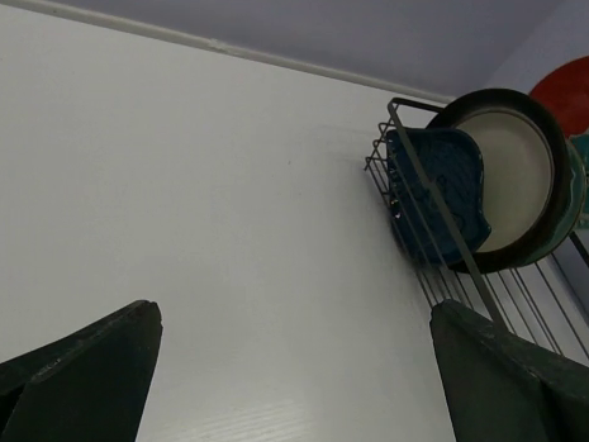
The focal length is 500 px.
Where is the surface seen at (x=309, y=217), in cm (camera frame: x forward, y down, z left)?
(59.7, -0.4, -1.9)

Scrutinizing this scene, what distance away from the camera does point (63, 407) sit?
9.3 centimetres

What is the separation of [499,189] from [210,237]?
1.094ft

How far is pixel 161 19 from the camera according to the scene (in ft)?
2.297

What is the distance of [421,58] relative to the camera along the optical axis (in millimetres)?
901

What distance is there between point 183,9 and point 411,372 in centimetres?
55.8

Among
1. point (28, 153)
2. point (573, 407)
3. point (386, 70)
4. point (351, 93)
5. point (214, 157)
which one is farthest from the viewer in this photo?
point (386, 70)

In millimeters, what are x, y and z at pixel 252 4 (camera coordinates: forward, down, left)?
(719, -305, 58)

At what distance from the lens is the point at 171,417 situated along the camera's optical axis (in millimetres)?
386

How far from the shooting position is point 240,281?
49.5 cm

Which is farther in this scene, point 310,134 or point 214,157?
point 310,134

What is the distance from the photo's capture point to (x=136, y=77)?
0.602 m

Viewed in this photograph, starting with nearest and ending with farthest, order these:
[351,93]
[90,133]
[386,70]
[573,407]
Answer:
[573,407], [90,133], [351,93], [386,70]

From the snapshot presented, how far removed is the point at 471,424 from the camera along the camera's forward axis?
0.366 ft

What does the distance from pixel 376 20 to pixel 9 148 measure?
0.575 meters

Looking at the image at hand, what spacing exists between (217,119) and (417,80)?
1.580 ft

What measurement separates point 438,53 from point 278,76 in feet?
1.112

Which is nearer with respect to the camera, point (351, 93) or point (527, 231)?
point (527, 231)

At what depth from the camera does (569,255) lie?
83.2 cm

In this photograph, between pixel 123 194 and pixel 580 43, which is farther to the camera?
pixel 580 43

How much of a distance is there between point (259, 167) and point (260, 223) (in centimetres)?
8.6

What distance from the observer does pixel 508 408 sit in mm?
91

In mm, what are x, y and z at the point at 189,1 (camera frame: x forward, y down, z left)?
(690, -295, 141)
